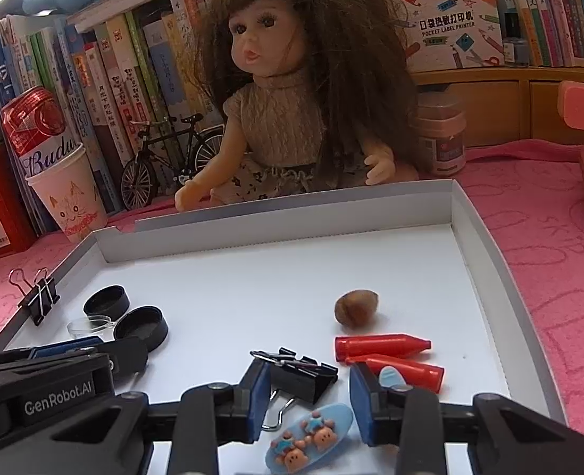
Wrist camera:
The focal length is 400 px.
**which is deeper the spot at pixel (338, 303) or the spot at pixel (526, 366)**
spot at pixel (338, 303)

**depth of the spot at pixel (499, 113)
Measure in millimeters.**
358

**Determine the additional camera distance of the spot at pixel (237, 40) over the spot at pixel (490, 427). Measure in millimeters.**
226

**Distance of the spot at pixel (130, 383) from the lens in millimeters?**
198

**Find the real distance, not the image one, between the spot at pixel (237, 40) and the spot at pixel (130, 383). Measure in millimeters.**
263

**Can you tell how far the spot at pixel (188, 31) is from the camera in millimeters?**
392

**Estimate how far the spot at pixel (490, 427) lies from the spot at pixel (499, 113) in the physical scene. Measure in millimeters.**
378

